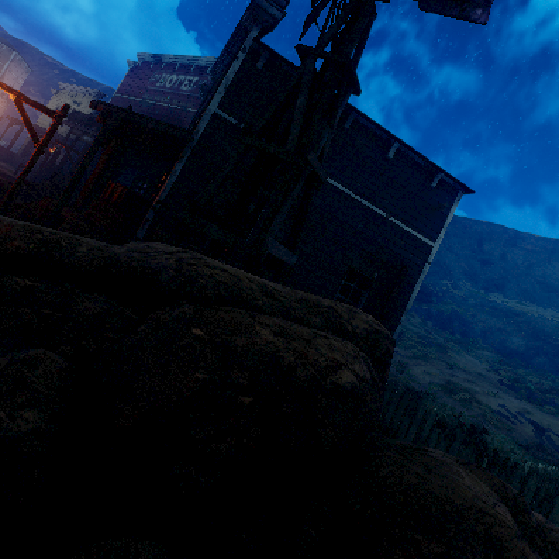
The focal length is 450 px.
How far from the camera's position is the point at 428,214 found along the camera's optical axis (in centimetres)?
1360

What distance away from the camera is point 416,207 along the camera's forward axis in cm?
1343

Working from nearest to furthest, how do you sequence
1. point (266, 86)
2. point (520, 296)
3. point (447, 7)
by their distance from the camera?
point (447, 7) → point (266, 86) → point (520, 296)

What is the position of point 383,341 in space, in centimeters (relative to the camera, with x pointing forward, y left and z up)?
(258, -60, -33)

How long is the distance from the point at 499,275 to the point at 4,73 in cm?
6990

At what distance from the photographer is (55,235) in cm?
234

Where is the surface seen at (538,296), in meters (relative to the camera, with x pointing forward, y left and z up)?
(61.07, -36.20, -2.13)

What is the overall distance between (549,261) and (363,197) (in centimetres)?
6535

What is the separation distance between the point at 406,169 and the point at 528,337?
4145 cm

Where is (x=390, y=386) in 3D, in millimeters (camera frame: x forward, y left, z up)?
(10794, -2655, -2425)

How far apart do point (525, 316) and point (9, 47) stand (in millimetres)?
66872

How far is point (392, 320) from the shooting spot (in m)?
13.8

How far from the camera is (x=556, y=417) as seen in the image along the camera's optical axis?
90.8 ft

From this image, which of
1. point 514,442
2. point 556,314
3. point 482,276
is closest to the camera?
point 514,442

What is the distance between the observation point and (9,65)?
51.9m

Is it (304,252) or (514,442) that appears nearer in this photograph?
(304,252)

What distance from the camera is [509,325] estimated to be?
4886cm

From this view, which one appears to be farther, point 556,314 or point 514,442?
point 556,314

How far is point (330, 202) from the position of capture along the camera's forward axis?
12.6 m

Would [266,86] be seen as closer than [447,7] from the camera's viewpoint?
No

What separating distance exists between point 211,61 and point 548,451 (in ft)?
95.9

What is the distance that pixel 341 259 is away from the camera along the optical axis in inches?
510

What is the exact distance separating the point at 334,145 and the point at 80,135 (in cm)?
2327
